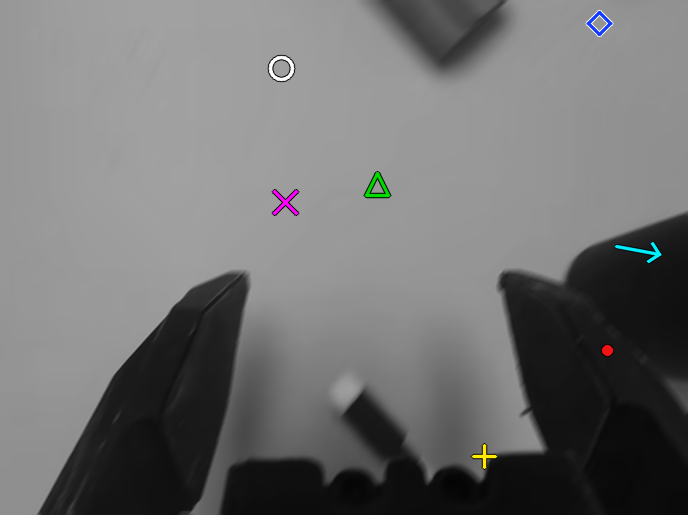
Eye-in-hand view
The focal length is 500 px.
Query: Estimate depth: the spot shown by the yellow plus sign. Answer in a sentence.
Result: The depth of the spot shown by the yellow plus sign is 0.194m.
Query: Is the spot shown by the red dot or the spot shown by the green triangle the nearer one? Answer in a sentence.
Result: For the spot shown by the red dot versus the spot shown by the green triangle, closer to the camera is the spot shown by the red dot.
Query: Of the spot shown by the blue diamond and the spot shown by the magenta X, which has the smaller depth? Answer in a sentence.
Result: Looking at the spot shown by the blue diamond and the spot shown by the magenta X, the camera sits closer to the spot shown by the magenta X.
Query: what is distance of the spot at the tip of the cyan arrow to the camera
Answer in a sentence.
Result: The spot at the tip of the cyan arrow lies at roughly 0.180m from the camera.
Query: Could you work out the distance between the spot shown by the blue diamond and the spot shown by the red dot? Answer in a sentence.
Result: The vector from the spot shown by the blue diamond to the spot shown by the red dot has a length of 0.249m.
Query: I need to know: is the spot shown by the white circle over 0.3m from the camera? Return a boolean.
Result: False
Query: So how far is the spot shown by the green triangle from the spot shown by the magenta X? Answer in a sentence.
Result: The estimated distance from the spot shown by the magenta X to the spot shown by the green triangle is 0.040m.
